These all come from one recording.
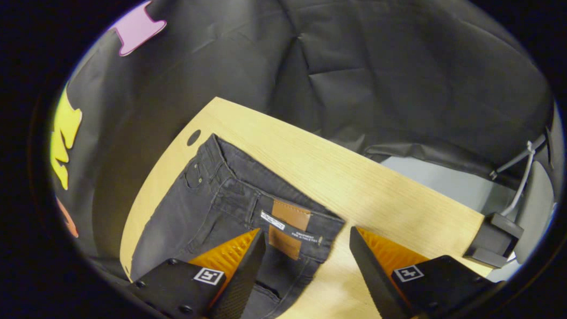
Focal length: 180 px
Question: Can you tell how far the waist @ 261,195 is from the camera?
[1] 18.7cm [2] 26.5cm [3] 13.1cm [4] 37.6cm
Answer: [1]

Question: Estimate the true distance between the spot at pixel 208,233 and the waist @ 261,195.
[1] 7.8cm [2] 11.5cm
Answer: [2]

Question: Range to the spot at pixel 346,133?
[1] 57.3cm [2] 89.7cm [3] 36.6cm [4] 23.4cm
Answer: [2]

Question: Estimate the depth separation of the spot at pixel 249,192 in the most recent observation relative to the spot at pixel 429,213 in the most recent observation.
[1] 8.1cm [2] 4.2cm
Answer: [1]

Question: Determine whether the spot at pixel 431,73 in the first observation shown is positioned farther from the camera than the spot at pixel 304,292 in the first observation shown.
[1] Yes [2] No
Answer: [1]

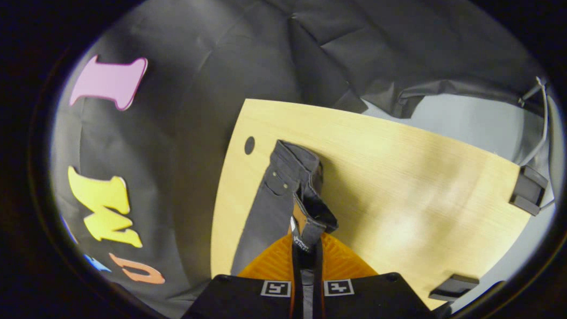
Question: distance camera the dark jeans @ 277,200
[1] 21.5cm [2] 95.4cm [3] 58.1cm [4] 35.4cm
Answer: [4]

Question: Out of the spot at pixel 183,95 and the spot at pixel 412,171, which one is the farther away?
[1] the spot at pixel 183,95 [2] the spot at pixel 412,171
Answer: [1]

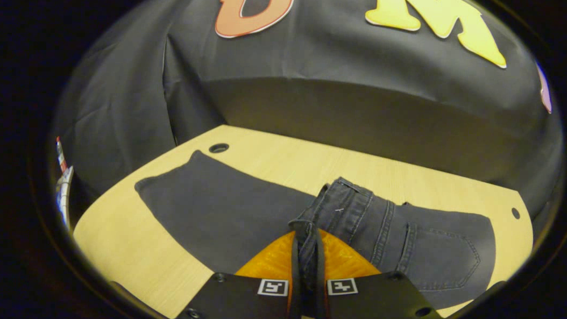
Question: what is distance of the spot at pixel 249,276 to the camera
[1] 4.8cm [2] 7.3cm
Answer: [2]

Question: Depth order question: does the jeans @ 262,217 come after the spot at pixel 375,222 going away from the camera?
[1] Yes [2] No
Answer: [1]

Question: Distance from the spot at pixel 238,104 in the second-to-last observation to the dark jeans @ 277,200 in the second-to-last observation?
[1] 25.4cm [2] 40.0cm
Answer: [2]

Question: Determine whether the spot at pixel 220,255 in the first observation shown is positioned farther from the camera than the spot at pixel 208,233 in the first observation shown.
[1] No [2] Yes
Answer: [1]

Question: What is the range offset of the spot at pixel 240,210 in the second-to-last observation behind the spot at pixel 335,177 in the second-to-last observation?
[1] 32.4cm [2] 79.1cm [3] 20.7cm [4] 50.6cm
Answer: [3]

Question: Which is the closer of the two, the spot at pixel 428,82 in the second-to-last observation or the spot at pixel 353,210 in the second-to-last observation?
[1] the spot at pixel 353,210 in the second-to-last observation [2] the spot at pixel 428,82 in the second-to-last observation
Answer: [1]

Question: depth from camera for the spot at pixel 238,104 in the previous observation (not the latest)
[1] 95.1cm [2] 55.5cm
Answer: [2]

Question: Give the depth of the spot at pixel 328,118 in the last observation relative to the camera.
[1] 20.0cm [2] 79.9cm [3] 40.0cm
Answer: [3]

